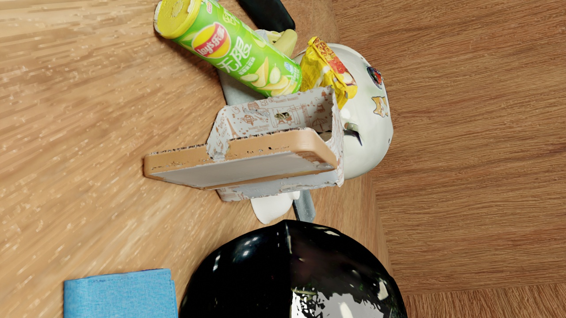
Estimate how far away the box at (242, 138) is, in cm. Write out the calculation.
Endpoints: (143, 163), (343, 134)
Real span ≈ 24.7 cm
Apparent span = √((343 - 143)² + (163 - 134)²) = 202 px
Focal length ≈ 410 px
Distance from the camera = focal length · real span / apparent span = 410 · 24.7 / 202 = 50.1 cm
